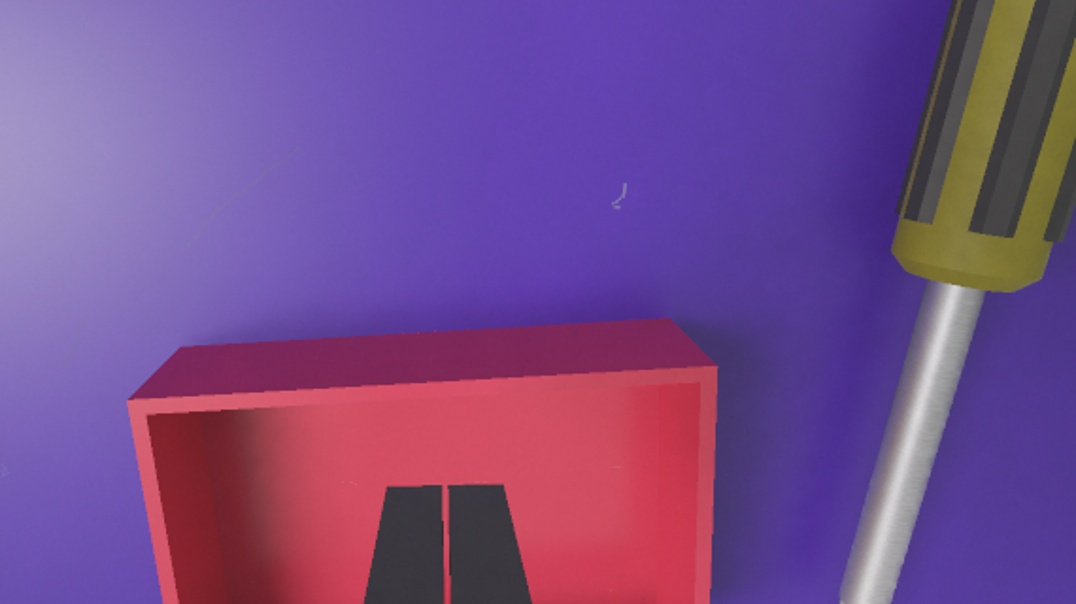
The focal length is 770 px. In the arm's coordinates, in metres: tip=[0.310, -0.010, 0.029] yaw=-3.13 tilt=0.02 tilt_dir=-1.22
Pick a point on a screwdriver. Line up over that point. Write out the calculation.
Screwdriver: pixel (984, 201)
Spot straight below the gripper: (444, 357)
Offset right in the image ≈ 0.091 m
Offset up in the image ≈ 0.033 m
Image right, in the arm's axes = (cos(yaw), sin(yaw)) = (cos(-3.13), sin(-3.13)) = (-1.000, -0.012)
Image up, in the arm's axes = (-sin(yaw), cos(yaw)) = (0.012, -1.000)
Move = offset right * image right + offset up * image up = 0.091 * (-1.000, -0.012) + 0.033 * (0.012, -1.000) = (-0.091, -0.034) m
Target = tip + move = (0.310, -0.010) + (-0.091, -0.034) = (0.219, -0.044) m
Distance to move = sqrt((-0.091)^2 + (-0.034)^2) = 0.097 m
Lined up to begin with (within 0.02 m)? 0.097 >= 0.02, so no
